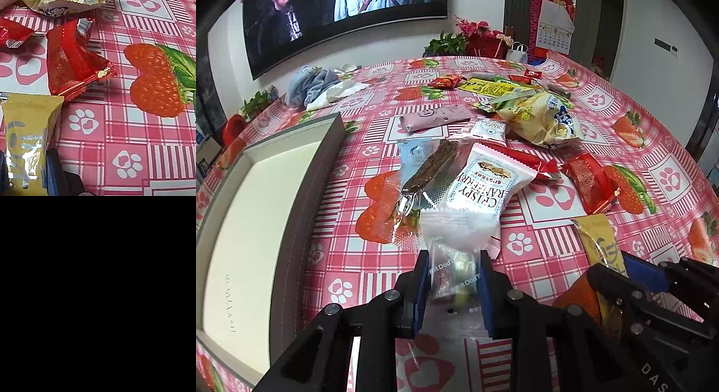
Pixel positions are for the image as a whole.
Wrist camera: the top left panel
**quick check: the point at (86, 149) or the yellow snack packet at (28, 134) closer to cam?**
The closer one is the yellow snack packet at (28, 134).

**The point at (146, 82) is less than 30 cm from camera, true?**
yes

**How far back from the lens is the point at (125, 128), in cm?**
It's about 15.0 cm away.

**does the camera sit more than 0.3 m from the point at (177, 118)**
no

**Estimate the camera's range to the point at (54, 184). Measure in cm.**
8.6 cm, roughly.

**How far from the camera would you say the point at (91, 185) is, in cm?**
The camera is 12.3 cm from the point at (91, 185).

